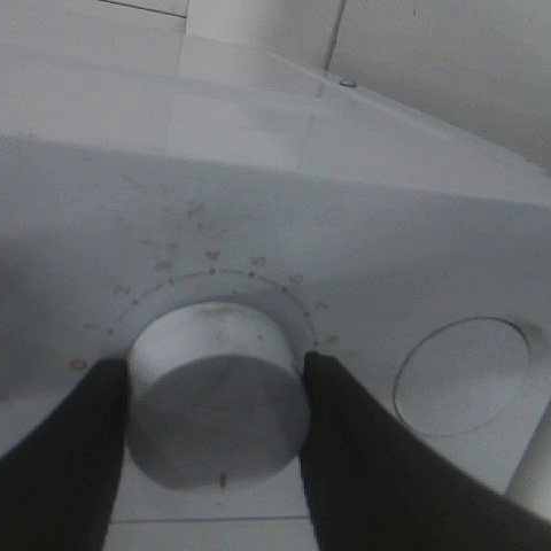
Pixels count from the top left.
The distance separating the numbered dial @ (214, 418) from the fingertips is 1.3cm.
